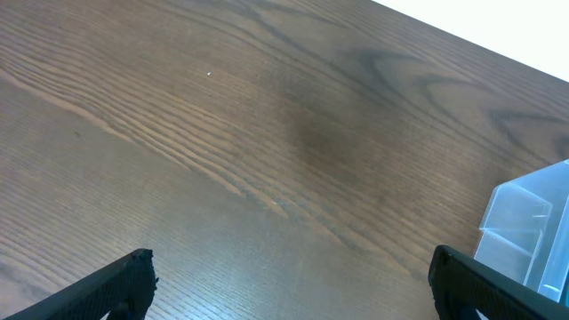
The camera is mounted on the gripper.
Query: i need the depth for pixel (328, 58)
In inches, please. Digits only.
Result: 16.1
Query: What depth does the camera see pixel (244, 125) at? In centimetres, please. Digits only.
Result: 37.9
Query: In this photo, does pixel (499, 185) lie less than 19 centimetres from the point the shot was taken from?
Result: No.
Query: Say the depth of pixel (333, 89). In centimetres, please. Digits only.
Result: 39.7
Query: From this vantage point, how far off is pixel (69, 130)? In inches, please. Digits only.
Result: 14.5
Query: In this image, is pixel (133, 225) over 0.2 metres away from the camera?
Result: Yes.
